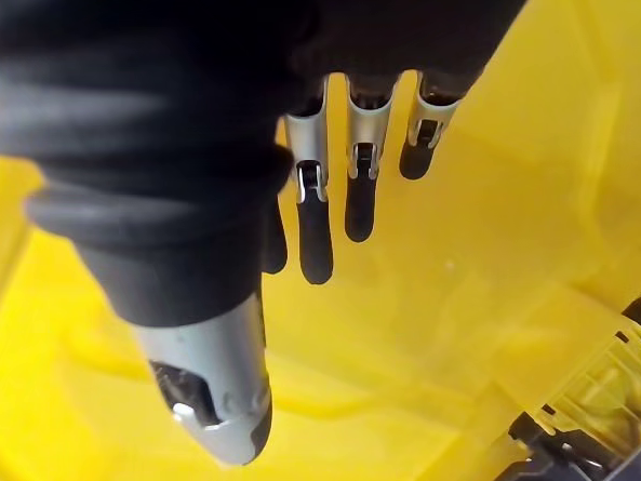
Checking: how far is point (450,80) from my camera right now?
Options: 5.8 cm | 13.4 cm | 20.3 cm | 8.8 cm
8.8 cm
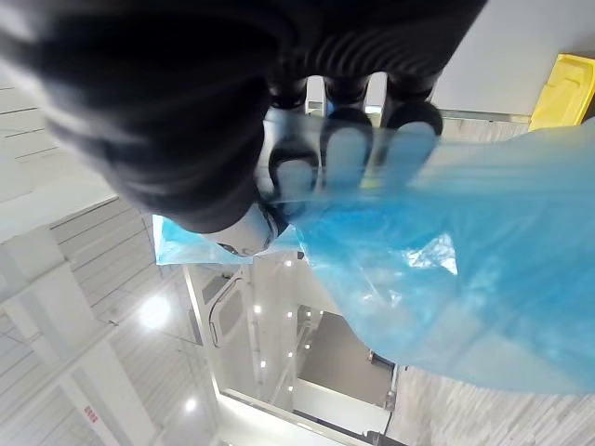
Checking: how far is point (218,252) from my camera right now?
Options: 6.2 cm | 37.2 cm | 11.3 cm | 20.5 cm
11.3 cm
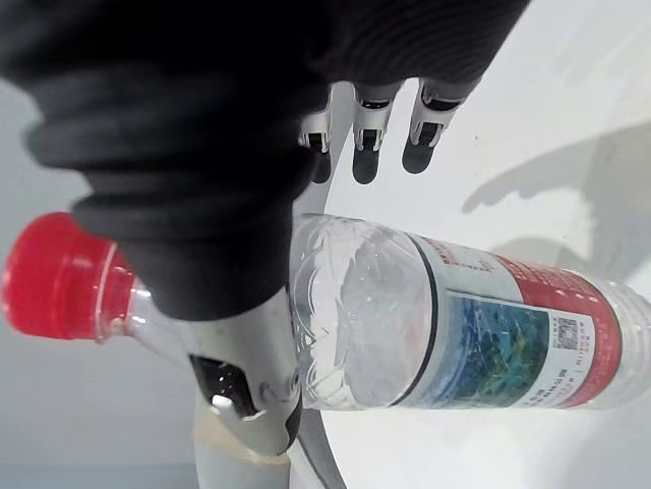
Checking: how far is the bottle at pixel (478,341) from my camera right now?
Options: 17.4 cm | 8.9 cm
8.9 cm
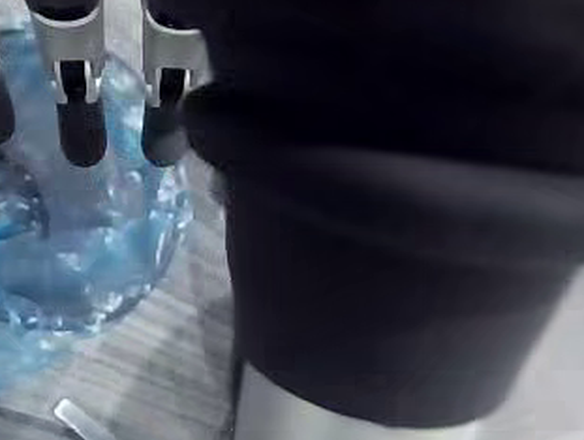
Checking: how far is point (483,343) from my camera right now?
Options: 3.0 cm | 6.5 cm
6.5 cm
